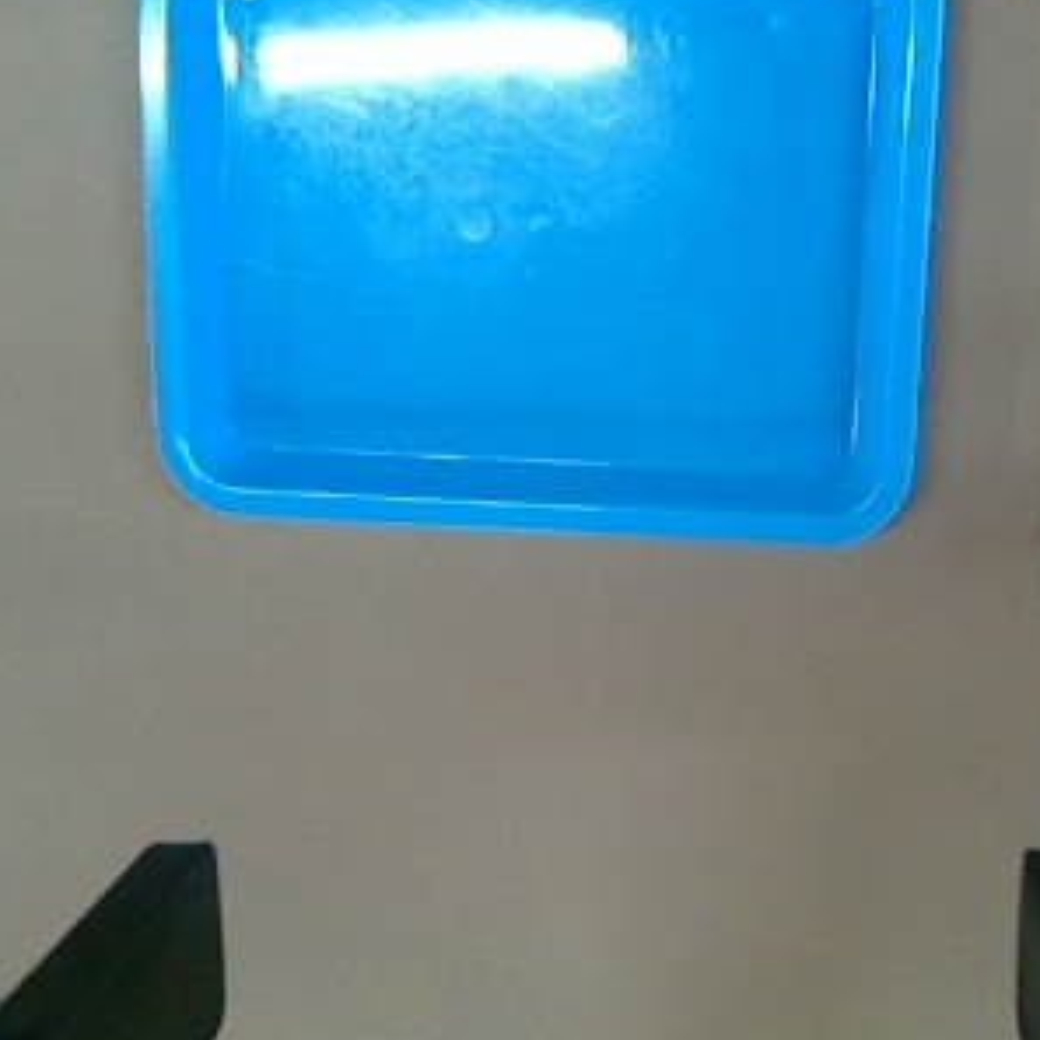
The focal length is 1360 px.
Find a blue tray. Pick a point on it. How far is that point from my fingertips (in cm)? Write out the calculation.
Where the fingertips would meet: at (619, 927), depth ≈ 16.4 cm
Blue tray: at (541, 197), depth ≈ 59.3 cm
Forward = object depth − fingertip depth = 59.3 − 16.4 = 42.9 cm
Right of the fingertips ≈ -6.1 cm
Down from the fingertips ≈ -15.7 cm
Total distance = √(forward² + right² + down²) = √(42.9² + (-6.1)² + (-15.7)²) = 46.1 cm
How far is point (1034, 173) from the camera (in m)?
0.58
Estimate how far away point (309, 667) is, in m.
0.64
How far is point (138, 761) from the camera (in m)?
0.66
